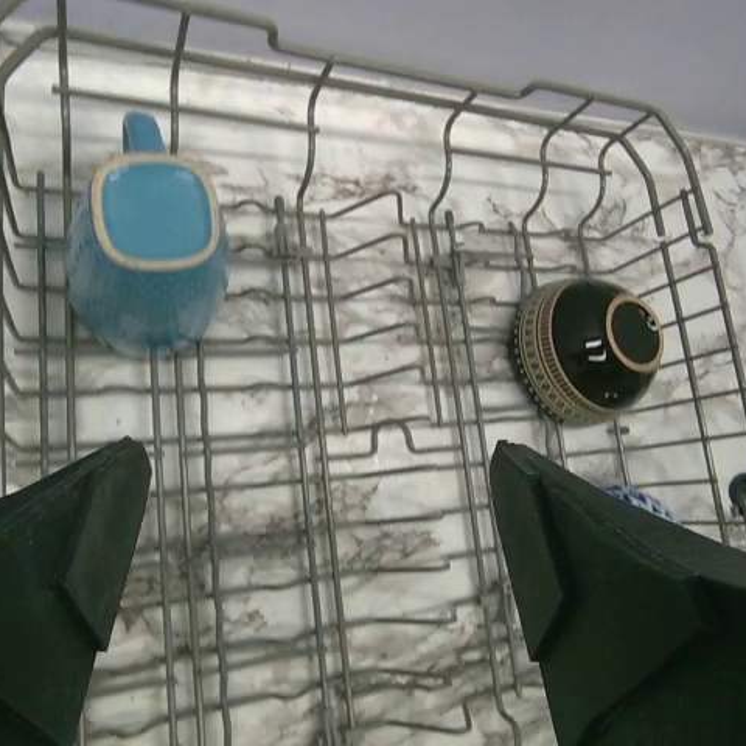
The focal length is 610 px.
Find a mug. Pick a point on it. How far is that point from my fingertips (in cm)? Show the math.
Where the fingertips would meet: pixel (317, 458), depth ≈ 14.9 cm
Mug: pixel (148, 247), depth ≈ 24.4 cm
Forward = object depth - fingertip depth = 24.4 - 14.9 = 9.5 cm
Right of the fingertips ≈ -7.3 cm
Down from the fingertips ≈ -7.2 cm
Distance = √(forward² + right² + down²) = √(9.5² + (-7.3)² + (-7.2)²) = 14.0 cm
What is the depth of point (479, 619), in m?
0.397
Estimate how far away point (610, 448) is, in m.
0.468
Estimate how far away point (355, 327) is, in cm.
40.7
